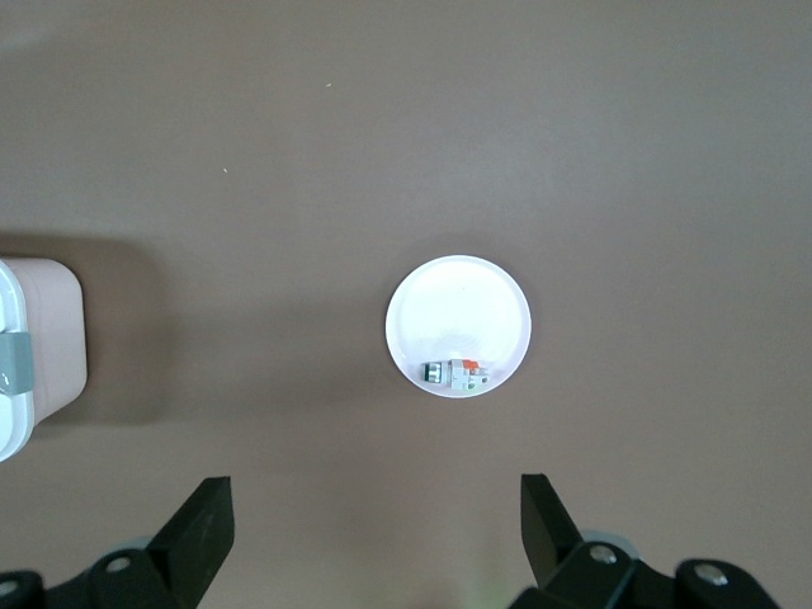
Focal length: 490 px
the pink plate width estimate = 18.6 centimeters
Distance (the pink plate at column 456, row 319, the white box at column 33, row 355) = 48.1 centimeters
